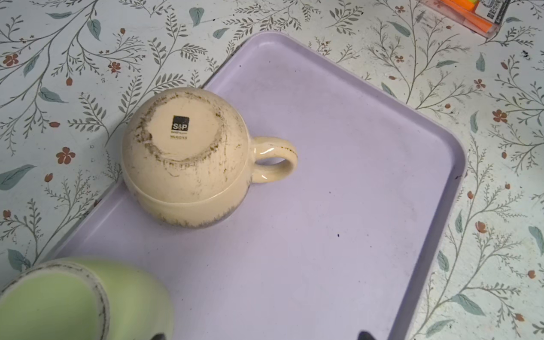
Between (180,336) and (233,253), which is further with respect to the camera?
(233,253)

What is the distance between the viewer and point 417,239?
27.8 cm

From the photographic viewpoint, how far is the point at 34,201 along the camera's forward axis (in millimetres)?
248

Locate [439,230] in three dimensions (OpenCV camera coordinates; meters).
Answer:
(0.157, 0.054, 0.277)

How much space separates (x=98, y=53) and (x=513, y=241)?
473 mm

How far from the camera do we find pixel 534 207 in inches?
12.30

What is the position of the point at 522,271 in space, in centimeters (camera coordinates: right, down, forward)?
(23.9, 9.1, 28.1)

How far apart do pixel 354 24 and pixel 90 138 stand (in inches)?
13.47

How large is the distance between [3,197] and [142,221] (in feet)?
0.409

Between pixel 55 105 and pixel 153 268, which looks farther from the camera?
pixel 55 105

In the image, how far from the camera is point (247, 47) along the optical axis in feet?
1.115

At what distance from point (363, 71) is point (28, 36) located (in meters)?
0.386

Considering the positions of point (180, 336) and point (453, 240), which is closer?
point (180, 336)

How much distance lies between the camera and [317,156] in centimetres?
30.1

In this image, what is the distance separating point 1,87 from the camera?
28.9cm

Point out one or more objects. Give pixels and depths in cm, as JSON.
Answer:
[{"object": "green mug", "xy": [45, 328], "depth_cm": 12.7}, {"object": "beige mug", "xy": [188, 154], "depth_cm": 18.6}, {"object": "lilac tray", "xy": [339, 194], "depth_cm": 28.7}]

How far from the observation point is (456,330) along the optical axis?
25.1 cm

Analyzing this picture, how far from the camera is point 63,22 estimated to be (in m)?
0.333
